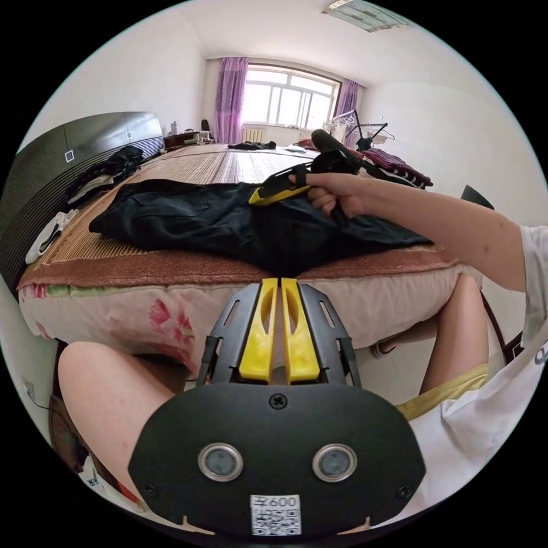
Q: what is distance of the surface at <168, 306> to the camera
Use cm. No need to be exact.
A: 26 cm
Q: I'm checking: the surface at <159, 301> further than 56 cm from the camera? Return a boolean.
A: false
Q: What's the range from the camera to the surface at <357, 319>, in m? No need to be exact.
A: 0.35 m
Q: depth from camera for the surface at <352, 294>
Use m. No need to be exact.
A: 0.34 m
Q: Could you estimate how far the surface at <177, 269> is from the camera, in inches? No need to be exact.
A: 11 in
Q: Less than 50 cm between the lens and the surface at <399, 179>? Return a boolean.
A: false
